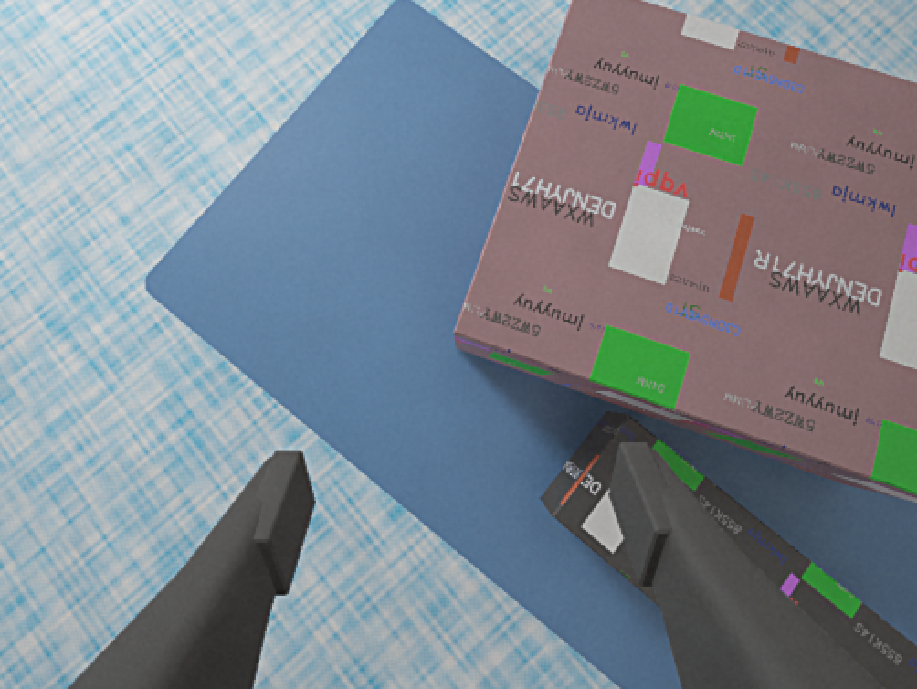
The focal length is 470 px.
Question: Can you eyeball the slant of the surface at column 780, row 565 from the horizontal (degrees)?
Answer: About 0°

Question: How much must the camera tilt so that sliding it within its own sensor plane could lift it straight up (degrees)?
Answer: About 85°

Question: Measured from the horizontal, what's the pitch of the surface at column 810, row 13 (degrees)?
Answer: About 0°

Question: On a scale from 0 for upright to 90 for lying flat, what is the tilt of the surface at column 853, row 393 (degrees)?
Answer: About 90°

